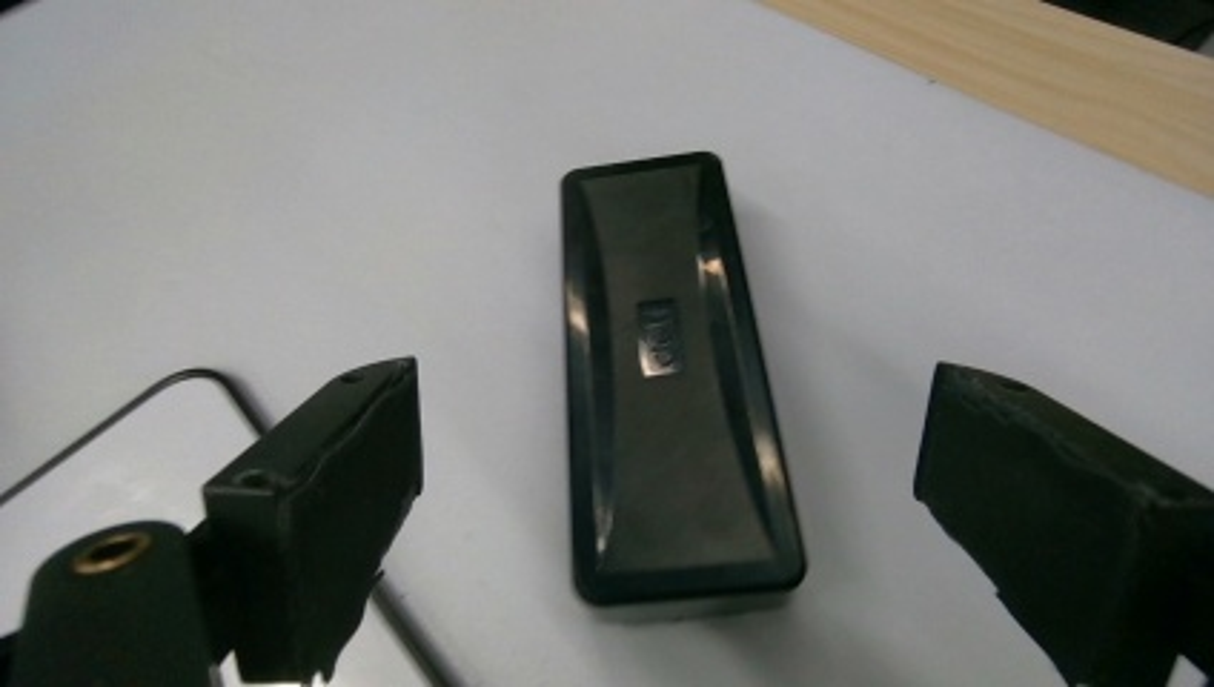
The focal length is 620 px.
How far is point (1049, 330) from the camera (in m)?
0.17
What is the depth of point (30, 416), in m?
0.20
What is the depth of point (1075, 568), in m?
0.07
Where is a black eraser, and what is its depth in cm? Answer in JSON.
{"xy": [674, 387], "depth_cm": 14.7}
